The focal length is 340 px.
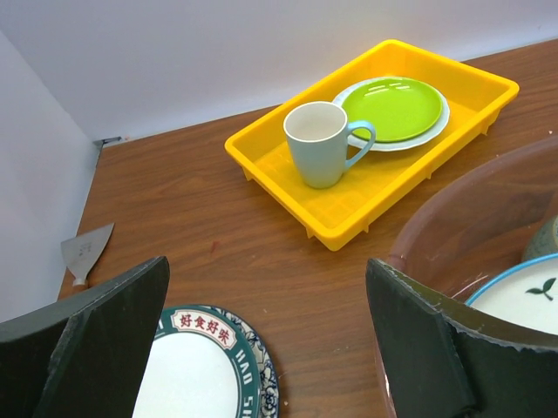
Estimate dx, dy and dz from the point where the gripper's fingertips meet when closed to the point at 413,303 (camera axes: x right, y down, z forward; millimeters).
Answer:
(45, 2, -53)

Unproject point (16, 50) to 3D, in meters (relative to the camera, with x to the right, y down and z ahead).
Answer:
(-0.436, -0.263, 0.547)

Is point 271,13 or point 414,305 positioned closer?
point 414,305

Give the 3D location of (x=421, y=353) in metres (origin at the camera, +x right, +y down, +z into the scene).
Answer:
(0.037, 0.038, 0.090)

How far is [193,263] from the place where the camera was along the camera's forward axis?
1.542 ft

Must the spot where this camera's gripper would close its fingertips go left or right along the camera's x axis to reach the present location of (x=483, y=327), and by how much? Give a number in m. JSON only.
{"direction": "right", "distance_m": 0.053}

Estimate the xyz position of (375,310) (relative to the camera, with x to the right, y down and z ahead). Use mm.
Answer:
(36, 39, 134)

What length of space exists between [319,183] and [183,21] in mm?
351

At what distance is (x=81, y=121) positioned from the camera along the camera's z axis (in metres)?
0.663

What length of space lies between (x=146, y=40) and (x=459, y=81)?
517 millimetres

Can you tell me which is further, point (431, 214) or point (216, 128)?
point (216, 128)

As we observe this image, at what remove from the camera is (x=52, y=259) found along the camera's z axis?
0.524 m

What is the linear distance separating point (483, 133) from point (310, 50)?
0.325m

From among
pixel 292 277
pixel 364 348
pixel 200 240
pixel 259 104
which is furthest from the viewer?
pixel 259 104

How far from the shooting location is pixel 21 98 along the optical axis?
535 millimetres

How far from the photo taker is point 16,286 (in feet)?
1.488

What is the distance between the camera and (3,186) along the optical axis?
18.45 inches

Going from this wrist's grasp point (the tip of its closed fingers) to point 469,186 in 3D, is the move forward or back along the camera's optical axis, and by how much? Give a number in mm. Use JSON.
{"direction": "forward", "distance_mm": 129}

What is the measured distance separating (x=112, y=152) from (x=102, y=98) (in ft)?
0.331

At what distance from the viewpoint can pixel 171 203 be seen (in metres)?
0.548

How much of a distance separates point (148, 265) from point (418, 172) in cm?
37.2

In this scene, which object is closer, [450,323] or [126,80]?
[450,323]

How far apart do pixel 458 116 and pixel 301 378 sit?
1.506 feet

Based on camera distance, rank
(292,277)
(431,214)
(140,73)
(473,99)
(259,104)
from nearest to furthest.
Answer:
(431,214)
(292,277)
(473,99)
(140,73)
(259,104)

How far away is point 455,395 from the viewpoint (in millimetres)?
73

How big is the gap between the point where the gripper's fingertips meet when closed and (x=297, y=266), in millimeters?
294

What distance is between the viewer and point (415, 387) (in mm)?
95
